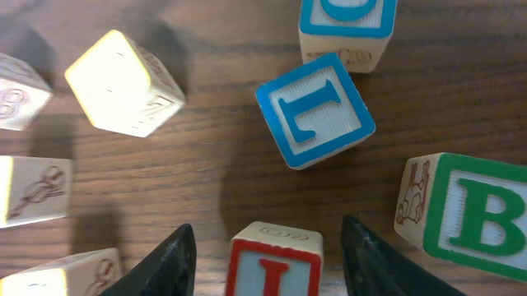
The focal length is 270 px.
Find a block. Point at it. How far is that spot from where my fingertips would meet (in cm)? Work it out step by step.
Where the fingertips would meet: pixel (260, 244), depth ≈ 9.5 cm
Block: pixel (317, 116), depth ≈ 8.6 cm
Ahead = object depth - fingertip depth = 8.6 - 9.5 = -0.9 cm
Right of the fingertips ≈ 1.8 cm
Down from the fingertips ≈ -4.5 cm
Straight-line distance = √(ahead² + right² + down²) = √((-0.9)² + 1.8² + (-4.5)²) = 4.9 cm
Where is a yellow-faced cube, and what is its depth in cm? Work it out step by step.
Position in the image: (35, 178)
Edges: (36, 158), (36, 221)
Size in the image = 221 - 158 = 63 px
True size ≈ 2.9 cm
Depth = focal length · true size / size in the image = 270 · 2.9 / 63 = 12.4 cm
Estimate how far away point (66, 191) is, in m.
0.136
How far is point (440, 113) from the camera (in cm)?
10.6
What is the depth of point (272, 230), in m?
0.103
